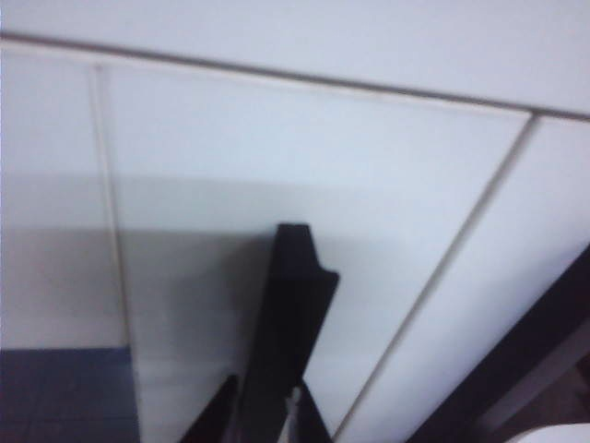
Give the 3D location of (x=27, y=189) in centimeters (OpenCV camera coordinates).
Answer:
(-4.1, -0.5, 6.3)

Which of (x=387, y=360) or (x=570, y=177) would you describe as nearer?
(x=570, y=177)

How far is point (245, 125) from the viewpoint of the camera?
2.36 inches

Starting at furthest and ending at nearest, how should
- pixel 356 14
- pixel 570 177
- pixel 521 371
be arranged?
pixel 521 371, pixel 570 177, pixel 356 14

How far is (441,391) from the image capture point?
0.425 ft

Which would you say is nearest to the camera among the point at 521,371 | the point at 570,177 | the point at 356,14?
the point at 356,14

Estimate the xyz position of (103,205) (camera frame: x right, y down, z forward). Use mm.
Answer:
(-31, -3, 66)

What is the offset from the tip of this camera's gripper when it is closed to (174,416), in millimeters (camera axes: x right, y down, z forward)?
(-27, 17, 24)

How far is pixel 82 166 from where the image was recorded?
0.06 meters

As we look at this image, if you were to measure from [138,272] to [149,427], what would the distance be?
6.9 cm

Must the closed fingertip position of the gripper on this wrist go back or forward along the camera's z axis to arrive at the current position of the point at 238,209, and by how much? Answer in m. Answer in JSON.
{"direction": "back", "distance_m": 0.025}

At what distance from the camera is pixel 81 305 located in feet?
0.27

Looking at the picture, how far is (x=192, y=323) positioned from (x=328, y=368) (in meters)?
0.04

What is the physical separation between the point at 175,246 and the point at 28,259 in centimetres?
2.5

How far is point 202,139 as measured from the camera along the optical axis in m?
0.06

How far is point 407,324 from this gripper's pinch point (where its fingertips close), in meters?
0.04

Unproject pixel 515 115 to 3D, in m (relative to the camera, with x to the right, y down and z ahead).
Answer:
(0.034, -0.017, 0.068)

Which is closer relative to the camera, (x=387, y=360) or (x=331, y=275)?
(x=331, y=275)

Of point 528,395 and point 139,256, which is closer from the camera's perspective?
point 139,256

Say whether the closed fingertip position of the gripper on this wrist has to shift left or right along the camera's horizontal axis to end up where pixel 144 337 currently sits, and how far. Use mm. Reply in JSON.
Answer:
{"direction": "left", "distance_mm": 25}

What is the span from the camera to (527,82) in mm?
64

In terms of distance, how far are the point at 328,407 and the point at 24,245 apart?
3.81 inches

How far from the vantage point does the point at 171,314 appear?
0.09 m

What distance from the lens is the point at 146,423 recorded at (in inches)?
4.69

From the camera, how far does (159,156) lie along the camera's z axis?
0.06m

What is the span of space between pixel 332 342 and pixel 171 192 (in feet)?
0.19
